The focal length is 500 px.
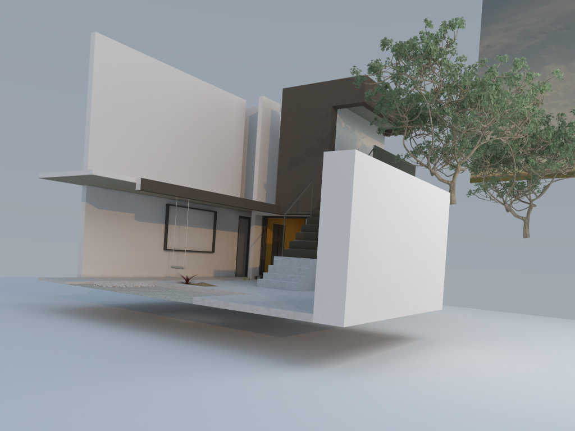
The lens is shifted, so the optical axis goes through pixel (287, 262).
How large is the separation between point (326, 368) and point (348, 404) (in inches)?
63.0

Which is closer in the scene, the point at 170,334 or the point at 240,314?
the point at 170,334

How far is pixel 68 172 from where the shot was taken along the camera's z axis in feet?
33.8

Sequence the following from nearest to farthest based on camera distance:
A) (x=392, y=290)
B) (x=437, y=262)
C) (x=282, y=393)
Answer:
(x=282, y=393) → (x=392, y=290) → (x=437, y=262)

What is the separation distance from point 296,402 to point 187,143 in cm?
1066

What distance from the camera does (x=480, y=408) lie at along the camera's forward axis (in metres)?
5.45

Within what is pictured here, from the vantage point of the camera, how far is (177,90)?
13837mm

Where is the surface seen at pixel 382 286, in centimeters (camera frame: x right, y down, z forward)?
(145, 37, 754)

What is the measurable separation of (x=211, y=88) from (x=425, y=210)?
28.9 ft

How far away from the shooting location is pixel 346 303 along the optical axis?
659 cm

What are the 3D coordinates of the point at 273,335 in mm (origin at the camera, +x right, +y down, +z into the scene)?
(-262, 1390, 9434)

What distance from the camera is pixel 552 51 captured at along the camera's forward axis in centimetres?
2133

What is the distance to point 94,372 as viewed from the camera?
592 centimetres

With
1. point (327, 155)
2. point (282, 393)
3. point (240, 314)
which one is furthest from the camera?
point (240, 314)

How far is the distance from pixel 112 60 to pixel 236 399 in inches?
397

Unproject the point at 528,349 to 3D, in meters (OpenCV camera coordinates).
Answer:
(4.67, 1.70, 9.63)

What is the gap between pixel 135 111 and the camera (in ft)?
41.7

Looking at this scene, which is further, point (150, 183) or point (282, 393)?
point (150, 183)

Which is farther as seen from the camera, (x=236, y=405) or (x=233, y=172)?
(x=233, y=172)

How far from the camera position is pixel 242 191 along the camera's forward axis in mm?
17113

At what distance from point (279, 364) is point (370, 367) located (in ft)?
4.34

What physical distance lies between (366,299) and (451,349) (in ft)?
9.58

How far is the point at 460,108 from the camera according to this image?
38.2ft
